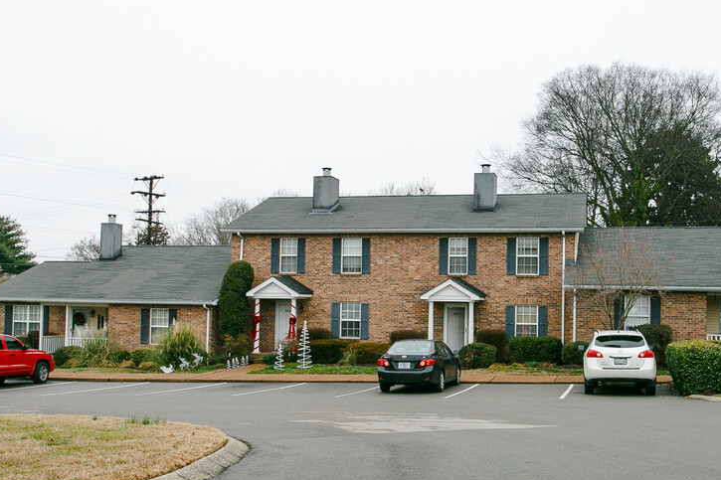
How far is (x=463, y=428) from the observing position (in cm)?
1229

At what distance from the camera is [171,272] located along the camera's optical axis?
36.3m

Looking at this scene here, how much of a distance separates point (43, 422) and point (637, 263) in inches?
815

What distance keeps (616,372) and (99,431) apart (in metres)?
12.4

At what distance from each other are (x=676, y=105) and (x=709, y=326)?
822 inches

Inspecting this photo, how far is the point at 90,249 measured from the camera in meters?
75.5

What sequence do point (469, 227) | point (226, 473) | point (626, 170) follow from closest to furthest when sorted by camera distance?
point (226, 473) → point (469, 227) → point (626, 170)

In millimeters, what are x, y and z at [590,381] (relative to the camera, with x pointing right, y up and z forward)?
(5698, -3505, 18731)

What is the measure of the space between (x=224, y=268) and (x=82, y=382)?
9.91 metres

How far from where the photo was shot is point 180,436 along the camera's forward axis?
10.0 meters

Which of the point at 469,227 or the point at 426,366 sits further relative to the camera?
the point at 469,227

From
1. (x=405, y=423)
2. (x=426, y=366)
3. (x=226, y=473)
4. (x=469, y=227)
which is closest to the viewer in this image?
(x=226, y=473)

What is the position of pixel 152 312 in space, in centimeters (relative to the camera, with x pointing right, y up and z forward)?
(-858, -307, 3365)

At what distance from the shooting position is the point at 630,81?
150 ft

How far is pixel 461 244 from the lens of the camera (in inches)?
1220

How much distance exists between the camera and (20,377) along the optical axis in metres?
26.8

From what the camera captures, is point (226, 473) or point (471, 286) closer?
point (226, 473)

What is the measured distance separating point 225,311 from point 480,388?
516 inches

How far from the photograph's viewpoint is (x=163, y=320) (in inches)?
1320

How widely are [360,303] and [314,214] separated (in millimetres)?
5001

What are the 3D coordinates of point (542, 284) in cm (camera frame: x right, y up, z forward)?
(711, -174, 2983)

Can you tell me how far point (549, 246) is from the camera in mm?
30049
